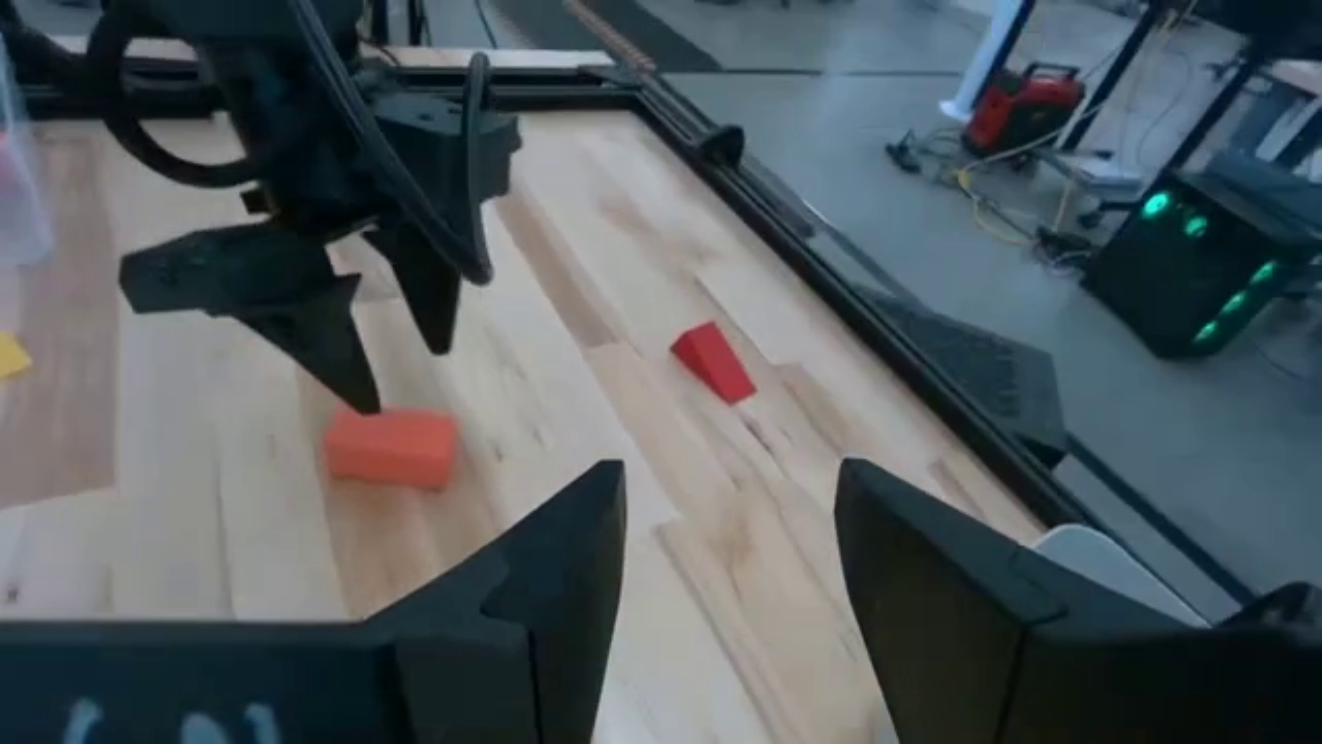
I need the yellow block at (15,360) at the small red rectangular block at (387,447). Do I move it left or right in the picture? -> right
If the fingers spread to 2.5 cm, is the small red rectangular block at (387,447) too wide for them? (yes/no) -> yes
